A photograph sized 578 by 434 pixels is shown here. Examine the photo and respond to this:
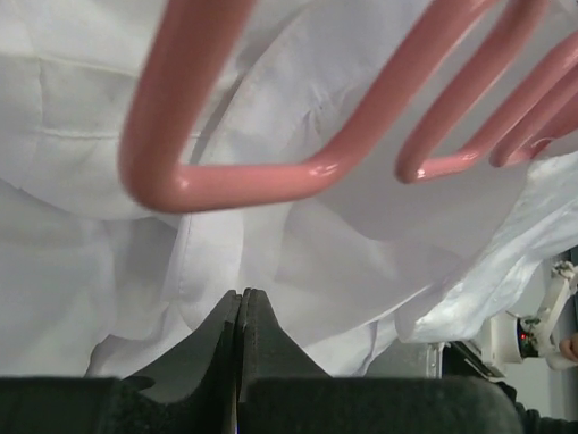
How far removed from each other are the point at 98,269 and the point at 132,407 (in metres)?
0.158

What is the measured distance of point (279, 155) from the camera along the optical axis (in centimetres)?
18.2

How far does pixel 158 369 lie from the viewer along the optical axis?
7.8 cm

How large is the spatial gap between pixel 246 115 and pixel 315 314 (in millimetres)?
90

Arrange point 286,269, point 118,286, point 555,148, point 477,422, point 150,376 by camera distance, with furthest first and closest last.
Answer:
point 286,269 > point 118,286 > point 555,148 > point 150,376 > point 477,422

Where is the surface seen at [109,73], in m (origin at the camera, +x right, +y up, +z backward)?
(-0.055, 0.044, -0.136)

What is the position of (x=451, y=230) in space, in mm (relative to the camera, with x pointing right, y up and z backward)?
(61, -5, -172)

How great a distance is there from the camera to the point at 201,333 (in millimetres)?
100

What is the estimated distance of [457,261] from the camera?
170mm

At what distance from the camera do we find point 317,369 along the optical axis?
79mm

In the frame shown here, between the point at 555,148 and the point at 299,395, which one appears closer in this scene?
the point at 299,395

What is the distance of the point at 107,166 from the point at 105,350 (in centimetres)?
9.6

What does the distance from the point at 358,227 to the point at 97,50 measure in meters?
0.125

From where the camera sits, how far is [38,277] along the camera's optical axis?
0.535 feet

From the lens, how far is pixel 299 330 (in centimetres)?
19.4

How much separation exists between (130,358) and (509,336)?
958 mm

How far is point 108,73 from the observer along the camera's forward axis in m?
0.136

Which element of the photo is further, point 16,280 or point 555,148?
point 16,280

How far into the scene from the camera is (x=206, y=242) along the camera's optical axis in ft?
0.543

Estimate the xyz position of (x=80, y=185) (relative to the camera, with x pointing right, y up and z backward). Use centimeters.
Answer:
(-7.1, 1.1, -14.7)

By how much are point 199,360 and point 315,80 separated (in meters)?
0.127

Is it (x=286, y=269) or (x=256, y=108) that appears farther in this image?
(x=286, y=269)

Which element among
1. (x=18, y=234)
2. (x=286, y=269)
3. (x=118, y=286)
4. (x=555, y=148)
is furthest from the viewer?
(x=286, y=269)
